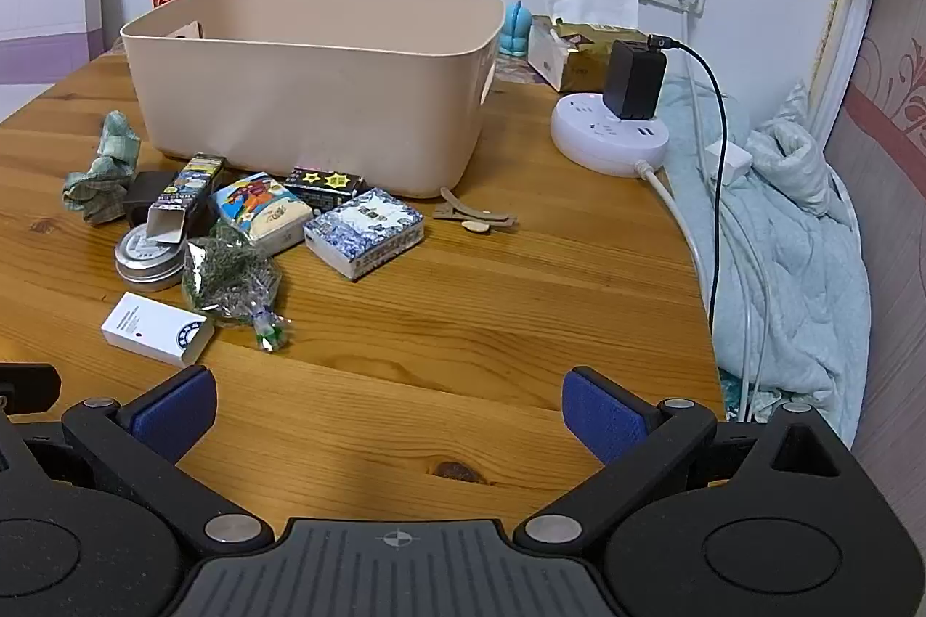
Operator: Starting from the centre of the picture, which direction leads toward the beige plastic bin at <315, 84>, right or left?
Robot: left
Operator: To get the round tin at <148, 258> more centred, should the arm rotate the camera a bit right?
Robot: no
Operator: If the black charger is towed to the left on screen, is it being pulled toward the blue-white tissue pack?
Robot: yes
